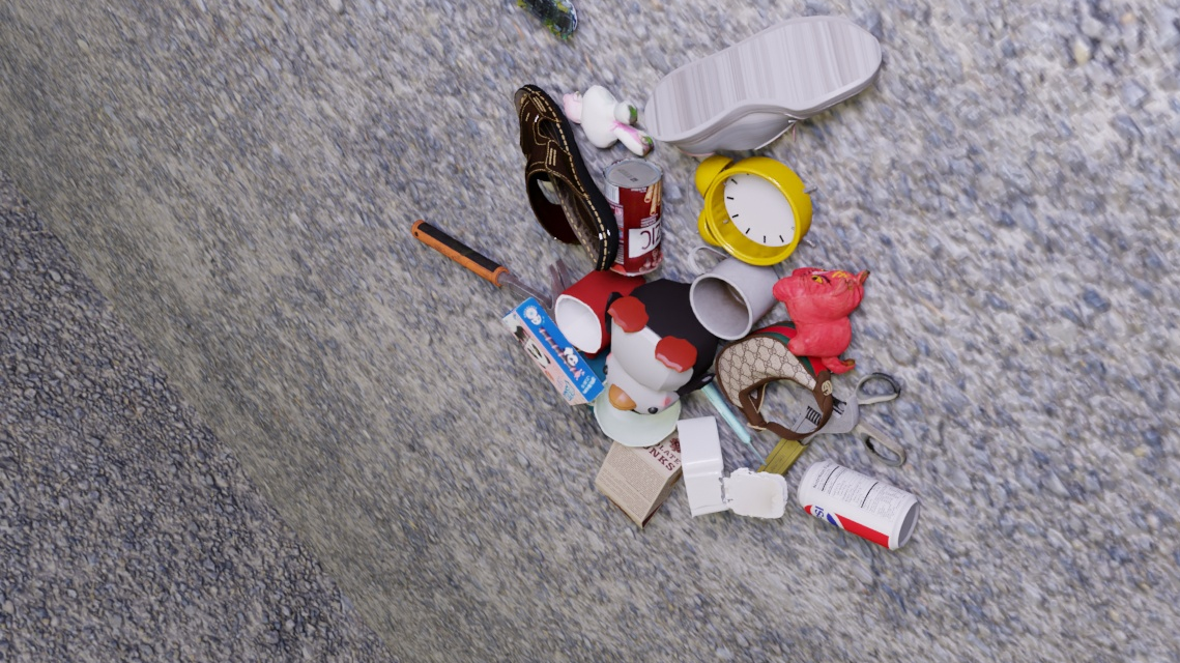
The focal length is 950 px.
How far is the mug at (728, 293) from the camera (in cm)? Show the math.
Opposite edges: (733, 256), (733, 340)
True size ≈ 9.6 cm
Apparent size = 340 - 256 = 84 px
Depth = focal length × true size / apparent size = 950 × 9.6 / 84 = 108.6 cm
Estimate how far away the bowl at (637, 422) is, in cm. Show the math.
Opposite edges: (591, 404), (677, 422)
True size ≈ 11.9 cm
Apparent size = √((677 - 591)² + (422 - 404)²) = 88 px
Depth = focal length × true size / apparent size = 950 × 11.9 / 88 = 128.5 cm
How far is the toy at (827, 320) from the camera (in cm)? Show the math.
Opposite edges: (835, 270), (835, 373)
True size ≈ 11.1 cm
Apparent size = 373 - 270 = 103 px
Depth = focal length × true size / apparent size = 950 × 11.1 / 103 = 102.4 cm
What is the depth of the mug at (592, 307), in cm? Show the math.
Opposite edges: (634, 276), (587, 356)
True size ≈ 12.0 cm
Apparent size = √((634 - 587)² + (356 - 276)²) = 93 px
Depth = focal length × true size / apparent size = 950 × 12.0 / 93 = 122.6 cm
